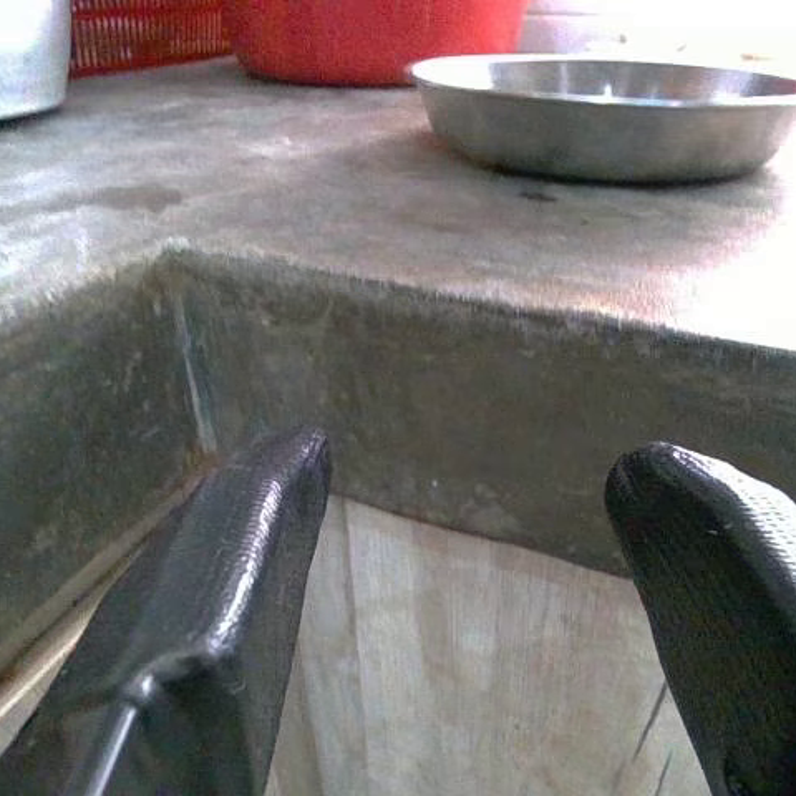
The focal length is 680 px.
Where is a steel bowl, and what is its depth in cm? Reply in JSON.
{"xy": [728, 133], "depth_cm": 22.4}
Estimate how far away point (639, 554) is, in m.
0.095
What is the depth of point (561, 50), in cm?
64.5
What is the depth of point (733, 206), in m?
0.227
